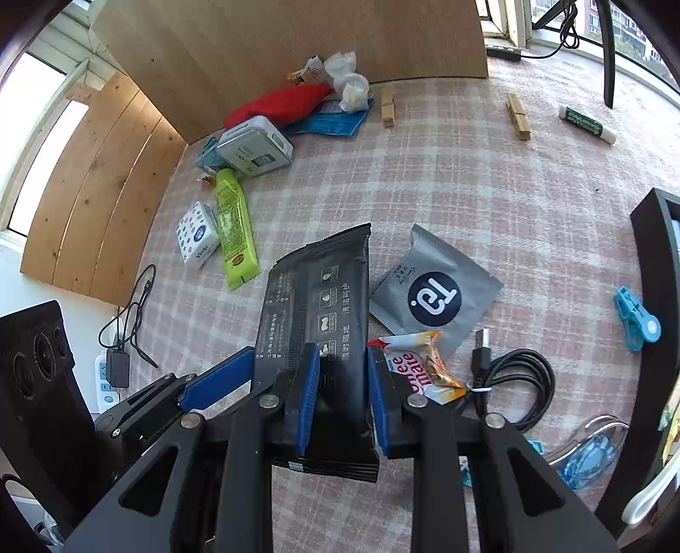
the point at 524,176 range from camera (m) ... 0.161
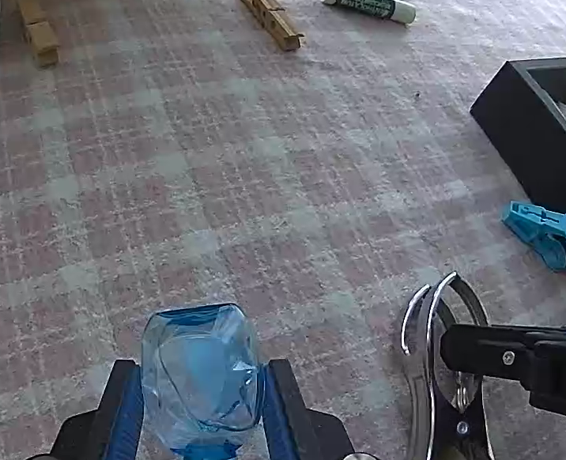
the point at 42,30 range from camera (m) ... 0.207
